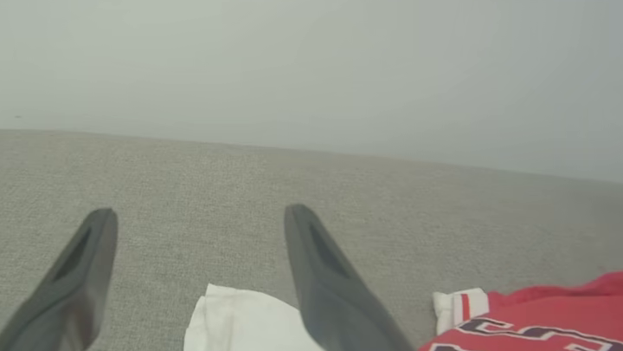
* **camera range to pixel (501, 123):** 690 millimetres
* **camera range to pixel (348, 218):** 357 millimetres
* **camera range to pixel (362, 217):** 363 millimetres
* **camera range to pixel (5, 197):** 305 millimetres
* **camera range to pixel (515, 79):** 659 millimetres
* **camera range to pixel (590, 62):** 661 millimetres
